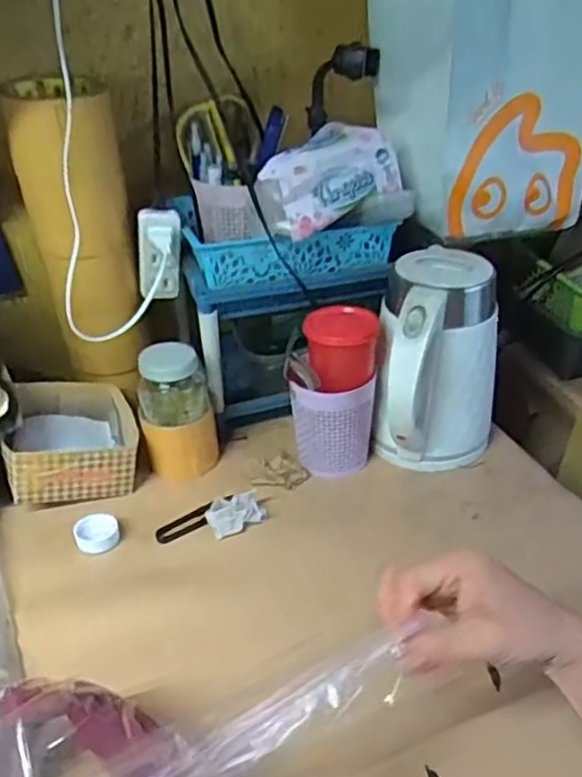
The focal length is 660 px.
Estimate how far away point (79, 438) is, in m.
0.705
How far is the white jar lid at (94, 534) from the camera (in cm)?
67.0
